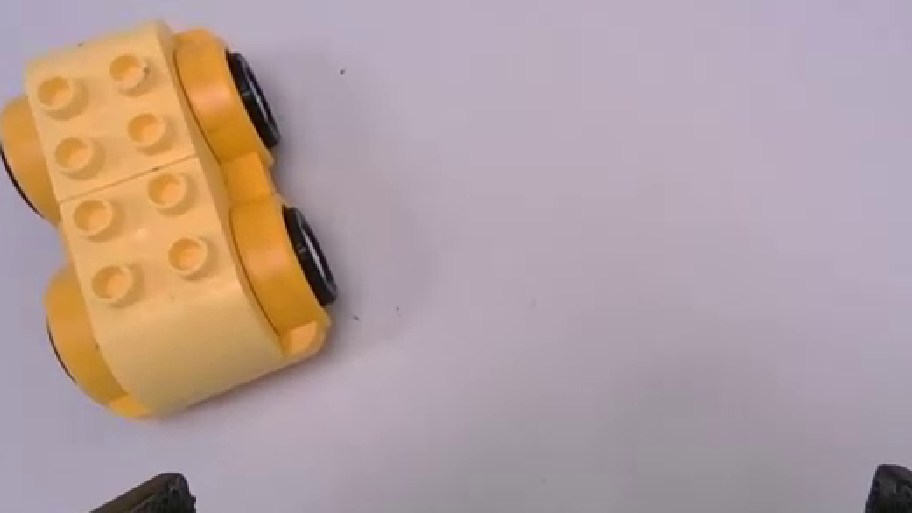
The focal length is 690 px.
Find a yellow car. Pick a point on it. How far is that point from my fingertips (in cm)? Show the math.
Where the fingertips would meet: at (532, 510), depth ≈ 9.5 cm
Yellow car: at (167, 226), depth ≈ 14.8 cm
Forward = object depth - fingertip depth = 14.8 - 9.5 = 5.3 cm
Right of the fingertips ≈ -7.9 cm
Down from the fingertips ≈ -4.2 cm
Total distance = sqrt(forward^2 + right^2 + down^2) = sqrt(5.3^2 + (-7.9)^2 + (-4.2)^2) = 10.4 cm
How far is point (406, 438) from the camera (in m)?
0.176
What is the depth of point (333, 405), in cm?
17.7
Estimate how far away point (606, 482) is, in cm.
17.6
